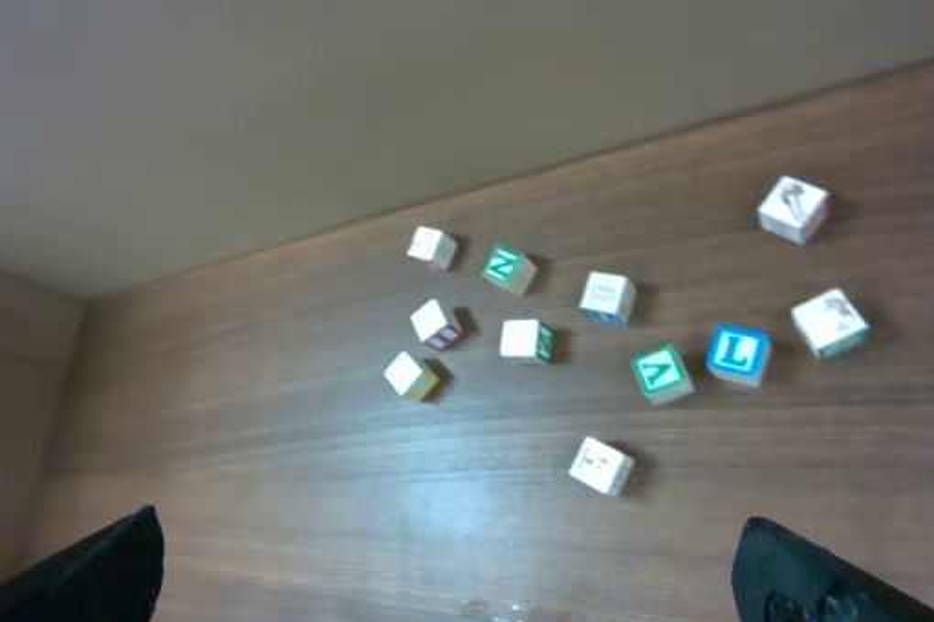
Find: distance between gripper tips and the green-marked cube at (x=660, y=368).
About 35.0 centimetres.
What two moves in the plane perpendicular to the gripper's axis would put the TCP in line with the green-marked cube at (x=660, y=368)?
14.5 centimetres right; 12.6 centimetres down.
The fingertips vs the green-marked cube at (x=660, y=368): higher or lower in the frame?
Lower.
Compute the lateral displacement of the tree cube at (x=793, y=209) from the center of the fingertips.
23.0 centimetres right.
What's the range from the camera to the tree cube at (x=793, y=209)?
About 39.7 centimetres.
